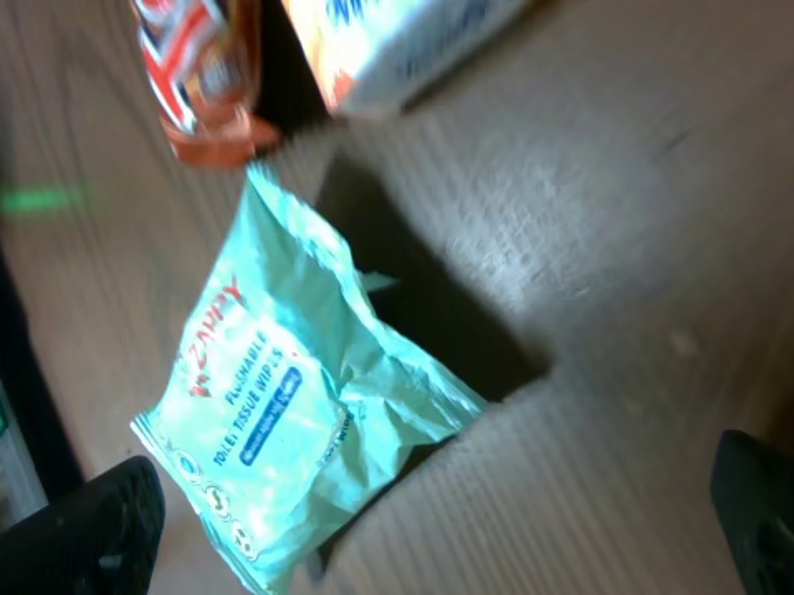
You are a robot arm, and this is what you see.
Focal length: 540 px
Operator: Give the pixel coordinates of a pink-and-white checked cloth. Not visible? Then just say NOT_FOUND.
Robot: NOT_FOUND
Operator: At which pixel can you see the wipes pack, and how far away, in cm? Not visible? Then just say NOT_FOUND.
Robot: (301, 405), 13.8 centimeters
